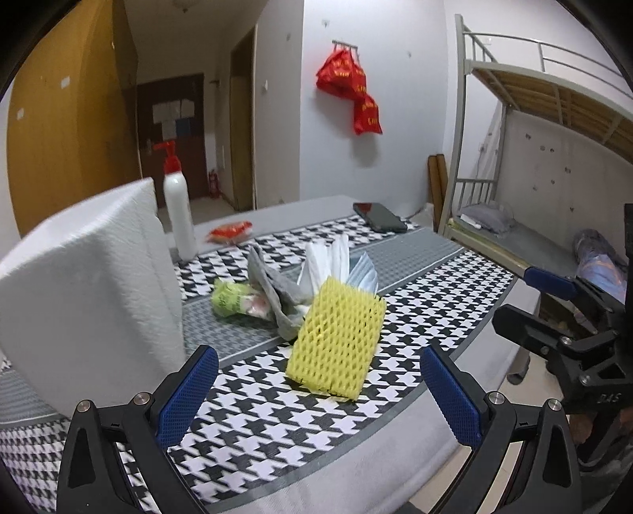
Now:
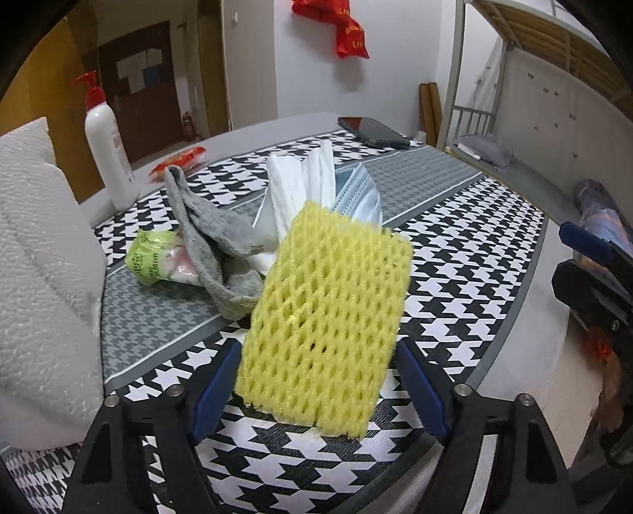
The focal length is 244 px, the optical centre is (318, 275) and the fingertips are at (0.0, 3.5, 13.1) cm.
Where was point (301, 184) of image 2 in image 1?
[327, 263]
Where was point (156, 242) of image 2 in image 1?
[232, 290]
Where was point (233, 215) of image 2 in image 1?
[286, 279]
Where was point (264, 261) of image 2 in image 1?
[304, 309]
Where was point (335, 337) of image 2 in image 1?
[342, 346]
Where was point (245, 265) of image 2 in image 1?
[294, 310]
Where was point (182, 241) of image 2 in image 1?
[261, 292]
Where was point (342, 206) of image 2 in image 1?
[352, 280]
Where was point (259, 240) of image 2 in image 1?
[304, 296]
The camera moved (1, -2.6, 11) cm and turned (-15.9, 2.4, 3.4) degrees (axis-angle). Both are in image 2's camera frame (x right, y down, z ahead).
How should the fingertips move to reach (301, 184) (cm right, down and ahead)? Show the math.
In image 1: (327, 263)
Lens distortion: too large to triangulate
Depth by eye: about 18.3 cm
Right of the camera: about -1.4 cm
Down from the camera: about -7.2 cm
From the fingertips = (right, down, depth) - fingertips = (-1.4, -7.2, 18.3) - (0.0, 3.5, 13.1) = (-1.4, -10.7, 5.2) cm
Would the fingertips close on that exact spot? no
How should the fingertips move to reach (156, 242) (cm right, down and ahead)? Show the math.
In image 1: (232, 290)
Lens distortion: too large to triangulate
Depth by eye: about 14.3 cm
Right of the camera: about -11.4 cm
Down from the camera: about -2.3 cm
From the fingertips = (right, down, depth) - fingertips = (-11.4, -2.3, 14.3) - (0.0, 3.5, 13.1) = (-11.4, -5.8, 1.2) cm
Would the fingertips close on that exact spot? no
